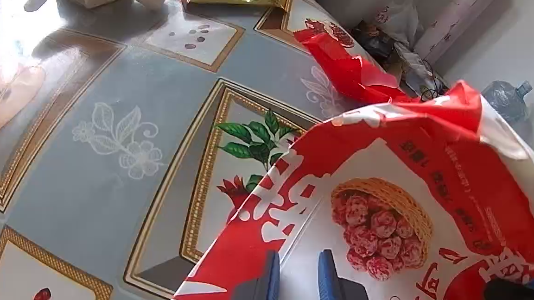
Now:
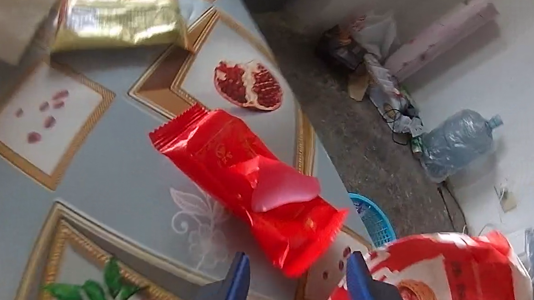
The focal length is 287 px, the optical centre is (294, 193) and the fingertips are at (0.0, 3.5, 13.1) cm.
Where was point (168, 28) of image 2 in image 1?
out of view
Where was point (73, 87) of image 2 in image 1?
[211, 23]
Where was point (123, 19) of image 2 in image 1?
out of view
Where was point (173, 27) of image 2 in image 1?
out of view
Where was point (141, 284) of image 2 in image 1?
[293, 127]
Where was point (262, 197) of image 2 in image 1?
[366, 80]
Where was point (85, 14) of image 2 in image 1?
out of view
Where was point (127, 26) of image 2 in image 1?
out of view
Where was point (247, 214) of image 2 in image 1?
[358, 83]
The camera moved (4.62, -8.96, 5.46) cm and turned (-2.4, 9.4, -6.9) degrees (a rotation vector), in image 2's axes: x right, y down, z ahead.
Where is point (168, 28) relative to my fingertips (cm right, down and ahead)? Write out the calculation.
Match in image 1: out of view, so can't triangulate
Depth ≈ 15.3 cm
Right of the camera ≈ -8.3 cm
Down from the camera ≈ -10.9 cm
From the fingertips = (right, down, depth) - fingertips = (-8.3, -10.9, 15.3) - (0.0, 3.5, 13.1) = (-8.3, -14.4, 2.2) cm
Would the fingertips close on that exact spot? no
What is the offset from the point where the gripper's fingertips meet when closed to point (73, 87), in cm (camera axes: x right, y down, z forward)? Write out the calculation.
Match in image 1: (211, 23)
Lens distortion: too large to triangulate
Depth ≈ 11.6 cm
Right of the camera ≈ -12.3 cm
Down from the camera ≈ -5.9 cm
From the fingertips = (right, down, depth) - fingertips = (-12.3, -5.9, 11.6) - (0.0, 3.5, 13.1) = (-12.3, -9.4, -1.5) cm
Would the fingertips close on that exact spot? no
